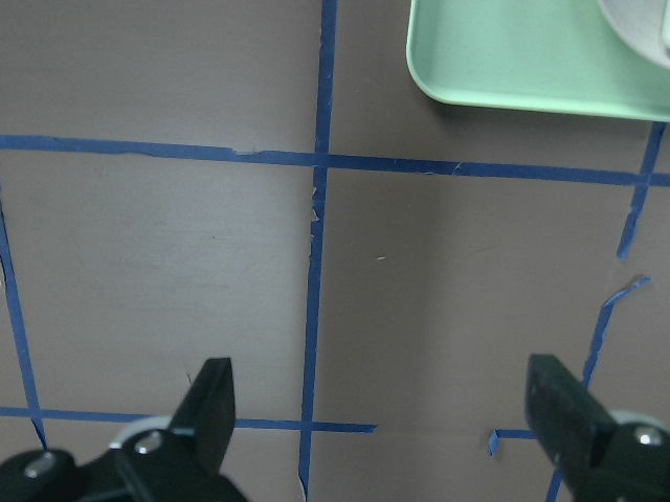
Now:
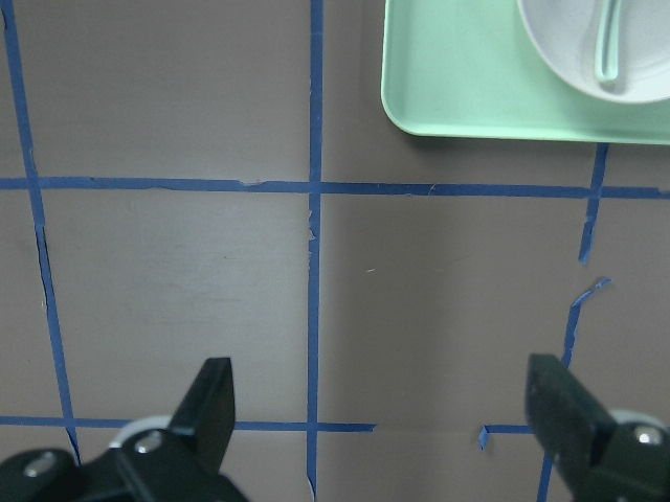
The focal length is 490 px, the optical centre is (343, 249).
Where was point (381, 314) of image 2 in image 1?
[390, 307]
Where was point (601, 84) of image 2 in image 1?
[667, 51]
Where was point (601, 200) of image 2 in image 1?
[649, 188]
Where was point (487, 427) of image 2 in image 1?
[498, 431]
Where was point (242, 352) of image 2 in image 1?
[230, 345]
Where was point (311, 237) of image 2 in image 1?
[314, 218]
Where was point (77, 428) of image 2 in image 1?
[44, 419]
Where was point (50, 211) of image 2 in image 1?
[7, 176]
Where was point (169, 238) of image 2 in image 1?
[148, 213]
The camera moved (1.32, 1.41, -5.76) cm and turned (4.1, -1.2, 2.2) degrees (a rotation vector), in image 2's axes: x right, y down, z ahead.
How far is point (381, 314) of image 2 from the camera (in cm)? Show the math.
Match in image 1: (390, 307)
Lens distortion: small
With the camera's turn undone = (390, 307) rotated by (-4.1, 1.2, -2.2) degrees = (404, 341)
Parallax in y = 341 - 314 = 27 px
Pixels from centre = 341 - 249 = 92 px
Depth = (focal length * move down - pixels from centre * move ahead) / parallax = (490 * 1.41 - 92 * (-5.76)) / 27 = (690.9 - (-529.92)) / 27 = 1220.82 / 27 = 45.2 cm
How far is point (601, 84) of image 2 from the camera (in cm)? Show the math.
Match in image 1: (667, 51)
Lens distortion: small
With the camera's turn undone = (667, 51) rotated by (-4.1, 1.2, -2.2) degrees = (666, 76)
Parallax in x = 666 - 601 = 65 px
Pixels from centre = 666 - 343 = 323 px
Depth = (focal length * move right - pixels from centre * move ahead) / parallax = (490 * 1.32 - 323 * (-5.76)) / 65 = (646.8 - (-1860.48)) / 65 = 2507.28 / 65 = 38.6 cm
